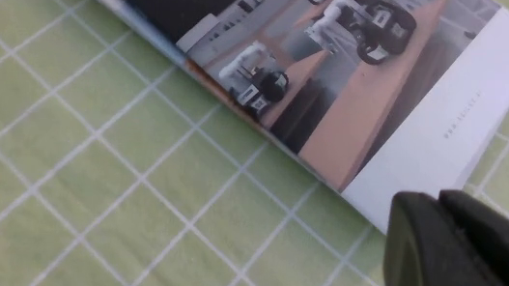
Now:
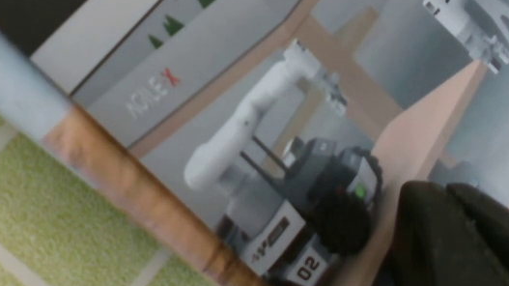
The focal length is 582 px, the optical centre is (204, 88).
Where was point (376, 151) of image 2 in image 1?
[286, 72]
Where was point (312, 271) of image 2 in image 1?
[260, 105]
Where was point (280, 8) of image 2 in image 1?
[252, 31]
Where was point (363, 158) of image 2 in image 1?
[281, 74]
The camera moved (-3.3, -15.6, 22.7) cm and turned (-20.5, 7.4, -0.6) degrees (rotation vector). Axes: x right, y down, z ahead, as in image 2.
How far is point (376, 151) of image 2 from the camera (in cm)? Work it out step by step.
Match in image 1: (286, 72)
Lens distortion: small
With the camera's turn undone = (286, 72) rotated by (20.5, -7.4, 0.6) degrees = (214, -146)
Parallax in y = -146 - 151 = -297 px
Pixels from centre = -146 - 88 = -234 px
Depth = (focal length * move down - pixels from centre * move ahead) / parallax = (582 * (-15.6) - (-234) * 22.7) / (-297) = (-9079.2 - (-5311.8)) / (-297) = -3767.4 / (-297) = 12.7 cm
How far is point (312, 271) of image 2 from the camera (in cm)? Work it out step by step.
Match in image 1: (260, 105)
Lens distortion: small
With the camera's turn undone = (260, 105) rotated by (20.5, -7.4, 0.6) degrees = (186, -110)
Parallax in y = -110 - 271 = -381 px
Pixels from centre = -110 - 88 = -198 px
Depth = (focal length * move down - pixels from centre * move ahead) / parallax = (582 * (-15.6) - (-198) * 22.7) / (-381) = (-9079.2 - (-4494.6)) / (-381) = -4584.6 / (-381) = 12.0 cm
